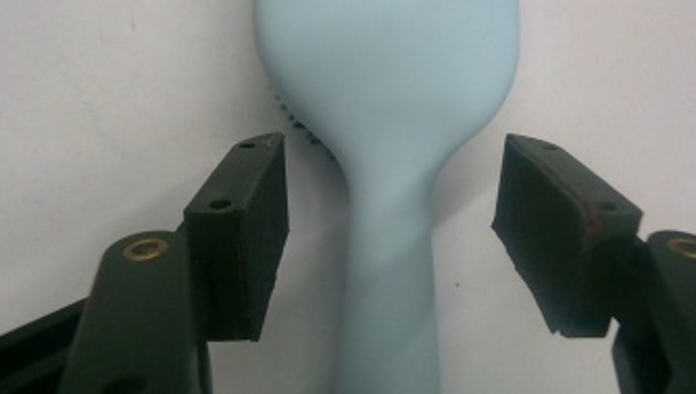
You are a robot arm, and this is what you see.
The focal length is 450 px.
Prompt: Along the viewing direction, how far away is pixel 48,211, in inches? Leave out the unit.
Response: 5

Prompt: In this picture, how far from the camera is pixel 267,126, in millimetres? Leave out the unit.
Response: 137

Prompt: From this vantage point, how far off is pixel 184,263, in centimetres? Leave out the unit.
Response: 7

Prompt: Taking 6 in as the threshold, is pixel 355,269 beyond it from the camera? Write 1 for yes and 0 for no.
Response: 0

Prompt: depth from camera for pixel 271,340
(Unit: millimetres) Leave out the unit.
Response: 122

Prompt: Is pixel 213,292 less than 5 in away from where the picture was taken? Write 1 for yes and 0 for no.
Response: 1

